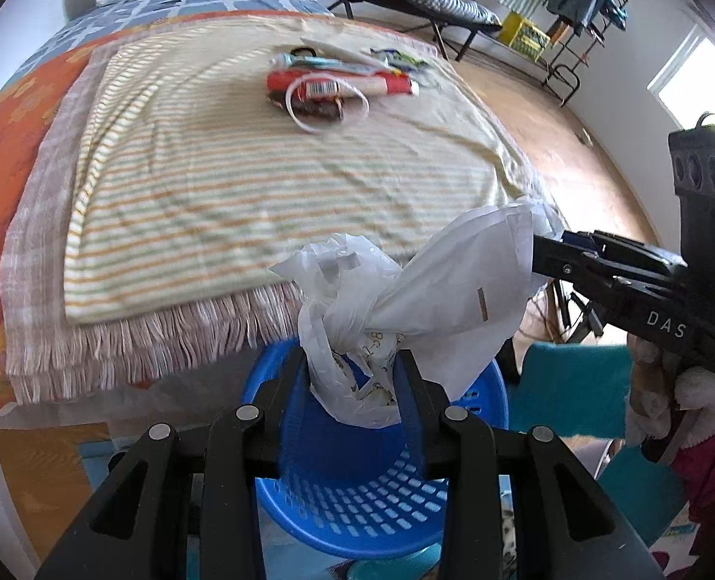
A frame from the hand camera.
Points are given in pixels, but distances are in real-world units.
The distance separating the point at x=437, y=367 and the point at x=376, y=137 is roughly 23.3 cm.
In terms of distance to the camera, between the point at x=453, y=246 and the point at x=376, y=137 the larger belongs to the point at x=376, y=137.
The depth of the point at x=262, y=153 exceeds that of the point at x=437, y=367 by 9.4 cm.
The distance from the point at x=262, y=153 to the point at x=362, y=65 is 18.3 cm.
The point at x=142, y=456 appears at a camera distance of 5.2 cm.
